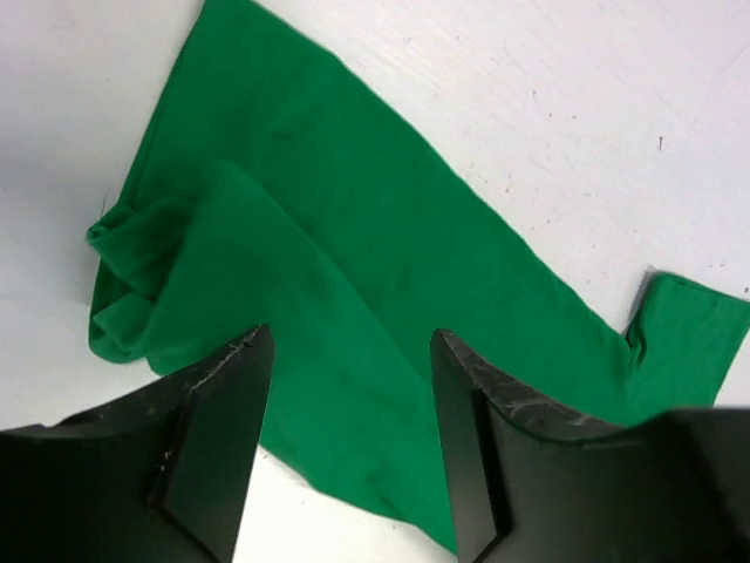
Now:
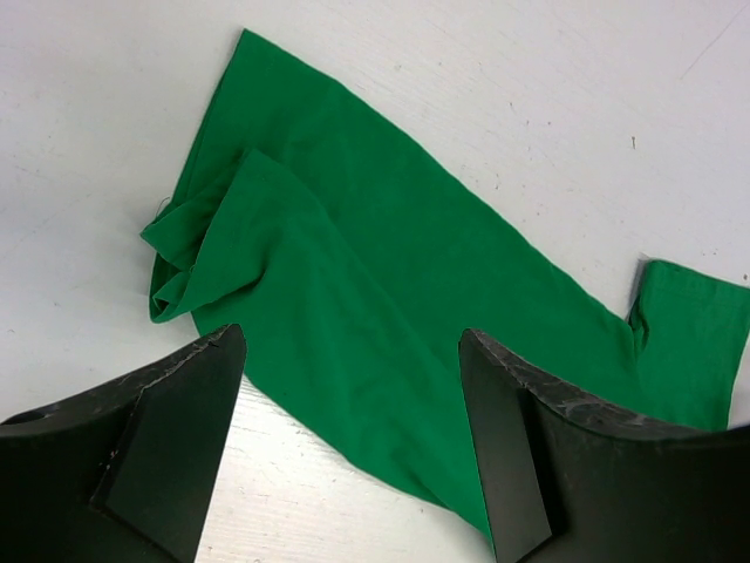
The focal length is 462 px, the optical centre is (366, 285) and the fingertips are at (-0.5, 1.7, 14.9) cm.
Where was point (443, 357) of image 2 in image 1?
[426, 374]
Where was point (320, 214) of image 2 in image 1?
[299, 232]
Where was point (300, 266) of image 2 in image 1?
[276, 284]
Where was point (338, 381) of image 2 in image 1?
[312, 409]
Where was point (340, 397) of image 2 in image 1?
[313, 424]
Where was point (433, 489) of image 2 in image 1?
[405, 513]
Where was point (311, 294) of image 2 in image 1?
[287, 316]
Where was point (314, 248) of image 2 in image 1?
[293, 261]
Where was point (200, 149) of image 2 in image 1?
[156, 137]
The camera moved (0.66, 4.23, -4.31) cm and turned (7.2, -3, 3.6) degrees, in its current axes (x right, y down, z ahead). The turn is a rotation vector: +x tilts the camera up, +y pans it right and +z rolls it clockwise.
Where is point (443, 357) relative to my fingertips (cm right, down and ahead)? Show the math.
In image 1: (426, 374)
Lens distortion: small
Corrected for the turn = (426, 374) rotated by (-7.2, 3, -3.6) degrees = (461, 432)
Parallax in y = 432 - 357 = 75 px
Pixels from centre = 432 - 285 = 147 px
Depth = (focal length * move down - pixels from centre * move ahead) / parallax = (462 * 4.23 - 147 * (-4.31)) / 75 = (1954.26 - (-633.57)) / 75 = 2587.83 / 75 = 34.5 cm
Right of the camera = (x - centre x) * depth / focal length = (443 - 366) * 34.5 / 462 = 5.8 cm
Down from the camera = (y - centre y) * depth / focal length = (357 - 285) * 34.5 / 462 = 5.4 cm
From the fingertips = (right, down, depth) - fingertips = (5.8, 5.4, 34.5) - (-0.5, 1.7, 14.9) = (6.3, 3.7, 19.6) cm
Between the fingers? no
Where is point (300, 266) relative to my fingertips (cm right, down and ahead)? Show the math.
In image 1: (276, 284)
Lens distortion: small
Corrected for the turn = (276, 284) rotated by (-7.2, 3, -3.6) degrees = (302, 347)
Parallax in y = 347 - 266 = 81 px
Pixels from centre = 347 - 285 = 62 px
Depth = (focal length * move down - pixels from centre * move ahead) / parallax = (462 * 4.23 - 62 * (-4.31)) / 81 = (1954.26 - (-267.22)) / 81 = 2221.48 / 81 = 27.4 cm
Right of the camera = (x - centre x) * depth / focal length = (300 - 366) * 27.4 / 462 = -3.9 cm
Down from the camera = (y - centre y) * depth / focal length = (266 - 285) * 27.4 / 462 = -1.1 cm
From the fingertips = (right, down, depth) - fingertips = (-3.9, -1.1, 27.4) - (-0.5, 1.7, 14.9) = (-3.4, -2.8, 12.5) cm
Between the fingers? no
